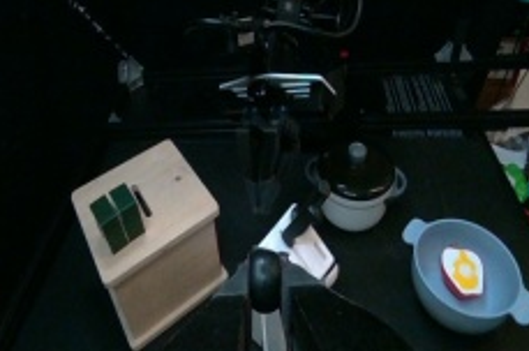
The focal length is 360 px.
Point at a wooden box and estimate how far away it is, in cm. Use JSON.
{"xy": [151, 236], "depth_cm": 41.6}
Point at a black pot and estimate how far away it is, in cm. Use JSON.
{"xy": [359, 192], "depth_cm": 50.0}
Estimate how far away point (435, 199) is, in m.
0.567
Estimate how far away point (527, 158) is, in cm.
82.1
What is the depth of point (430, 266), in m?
0.470
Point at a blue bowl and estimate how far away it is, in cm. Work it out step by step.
Pixel: (433, 269)
Endpoints: (414, 283), (514, 263)
Size in pixels = √((514 - 414)² + (283 - 263)²) = 102 px
Actual size ≈ 12.1 cm
Distance from the camera = focal length · actual size / size in pixels = 360 · 12.1 / 102 = 42.7 cm
